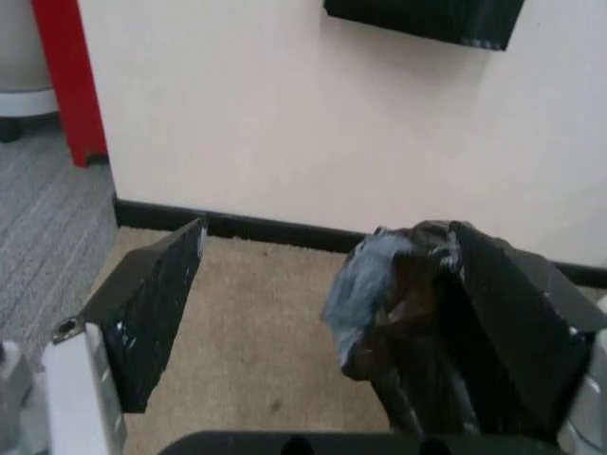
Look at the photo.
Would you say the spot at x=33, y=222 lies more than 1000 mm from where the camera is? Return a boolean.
false

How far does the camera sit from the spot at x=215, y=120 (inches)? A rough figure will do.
about 23 in

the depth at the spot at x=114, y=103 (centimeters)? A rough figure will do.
about 56 cm

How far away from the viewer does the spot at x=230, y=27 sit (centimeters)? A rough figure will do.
about 51 cm

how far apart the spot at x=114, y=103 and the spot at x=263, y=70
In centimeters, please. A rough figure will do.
about 28 cm

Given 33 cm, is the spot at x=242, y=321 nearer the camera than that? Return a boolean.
false

